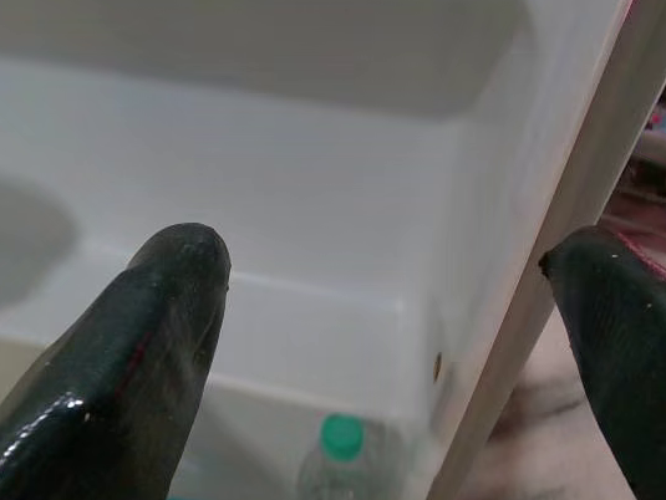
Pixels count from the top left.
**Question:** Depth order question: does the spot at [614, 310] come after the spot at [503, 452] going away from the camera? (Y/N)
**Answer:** N

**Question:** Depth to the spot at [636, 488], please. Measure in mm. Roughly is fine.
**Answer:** roughly 75 mm

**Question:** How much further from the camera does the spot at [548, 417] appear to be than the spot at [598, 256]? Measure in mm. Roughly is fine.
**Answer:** roughly 838 mm

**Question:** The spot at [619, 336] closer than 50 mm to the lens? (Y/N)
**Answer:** N

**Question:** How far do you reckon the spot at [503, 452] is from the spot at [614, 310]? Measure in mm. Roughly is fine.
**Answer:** roughly 937 mm

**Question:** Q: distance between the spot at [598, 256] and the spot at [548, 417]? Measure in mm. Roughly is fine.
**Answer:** roughly 957 mm

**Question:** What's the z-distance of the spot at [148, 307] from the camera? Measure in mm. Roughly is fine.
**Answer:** roughly 69 mm

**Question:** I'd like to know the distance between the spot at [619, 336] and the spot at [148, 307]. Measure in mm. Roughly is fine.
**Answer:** roughly 69 mm

